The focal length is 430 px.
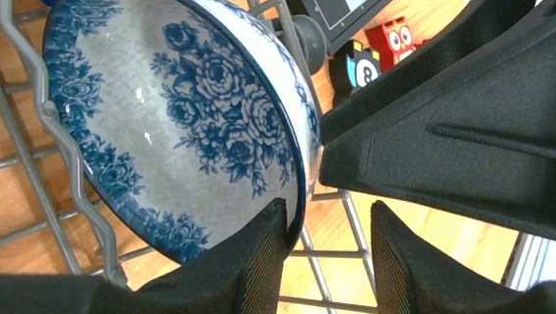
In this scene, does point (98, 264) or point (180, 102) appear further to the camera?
point (98, 264)

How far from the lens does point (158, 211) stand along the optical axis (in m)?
0.18

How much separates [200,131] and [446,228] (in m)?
0.34

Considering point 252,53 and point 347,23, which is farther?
point 347,23

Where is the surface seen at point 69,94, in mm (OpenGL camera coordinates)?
(-78, 24, -169)

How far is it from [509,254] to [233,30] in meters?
0.54

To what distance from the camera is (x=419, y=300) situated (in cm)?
6.5

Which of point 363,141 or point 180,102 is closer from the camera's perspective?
point 363,141

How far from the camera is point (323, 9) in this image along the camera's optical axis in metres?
0.31

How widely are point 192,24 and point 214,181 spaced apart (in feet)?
0.21

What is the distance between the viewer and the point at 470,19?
0.15 metres

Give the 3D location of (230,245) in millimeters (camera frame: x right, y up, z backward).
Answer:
(-11, -20, -100)

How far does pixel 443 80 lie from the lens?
0.376 feet

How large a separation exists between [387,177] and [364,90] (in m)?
0.05

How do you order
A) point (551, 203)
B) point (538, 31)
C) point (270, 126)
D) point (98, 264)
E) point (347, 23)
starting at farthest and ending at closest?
point (347, 23) > point (98, 264) > point (270, 126) > point (551, 203) > point (538, 31)

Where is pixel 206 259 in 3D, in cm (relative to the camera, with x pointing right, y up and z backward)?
(-1.5, -2.2, -9.3)

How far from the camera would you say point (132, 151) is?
18.3 cm

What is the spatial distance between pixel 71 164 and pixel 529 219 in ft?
0.53

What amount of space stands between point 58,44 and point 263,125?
0.08m

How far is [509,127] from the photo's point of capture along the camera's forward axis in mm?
117

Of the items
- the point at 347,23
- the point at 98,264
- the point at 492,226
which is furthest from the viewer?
the point at 492,226

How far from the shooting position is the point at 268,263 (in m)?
0.10

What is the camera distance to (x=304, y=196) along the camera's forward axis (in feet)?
0.43
